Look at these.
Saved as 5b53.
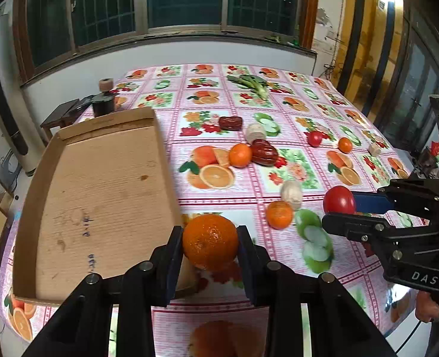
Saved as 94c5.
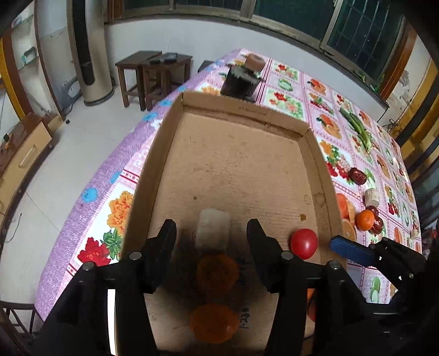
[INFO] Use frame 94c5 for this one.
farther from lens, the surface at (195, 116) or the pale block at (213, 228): The surface at (195, 116).
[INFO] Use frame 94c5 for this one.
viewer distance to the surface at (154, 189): 15.5 centimeters.
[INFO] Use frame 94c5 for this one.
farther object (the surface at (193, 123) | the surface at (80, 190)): The surface at (80, 190).
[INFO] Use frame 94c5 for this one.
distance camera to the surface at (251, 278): 13.4 centimeters.
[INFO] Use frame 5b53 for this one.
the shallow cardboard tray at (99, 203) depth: 19.4 centimeters.
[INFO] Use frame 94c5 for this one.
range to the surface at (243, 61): 42.4 centimeters.
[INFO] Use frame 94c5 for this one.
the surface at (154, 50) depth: 117.0 centimeters.
